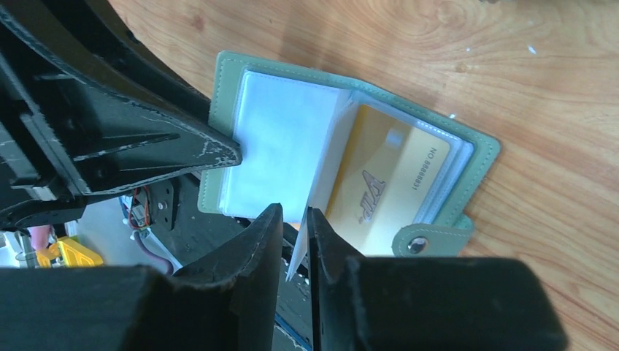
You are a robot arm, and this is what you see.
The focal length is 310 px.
What distance is the spot at column 317, row 47 from the camera at?
a. 0.095 metres b. 0.195 metres c. 0.046 metres d. 0.022 metres
Answer: b
camera-to-spot at column 275, row 36 minus camera-to-spot at column 347, row 63?
a. 0.029 metres b. 0.017 metres
Answer: a
Who is nearer to the camera, the spot at column 164, row 25 or the spot at column 274, row 181?
a. the spot at column 274, row 181 b. the spot at column 164, row 25
Answer: a
Depth comparison between the spot at column 139, row 252 and the spot at column 183, row 15: which is farther?
a. the spot at column 183, row 15 b. the spot at column 139, row 252
Answer: b
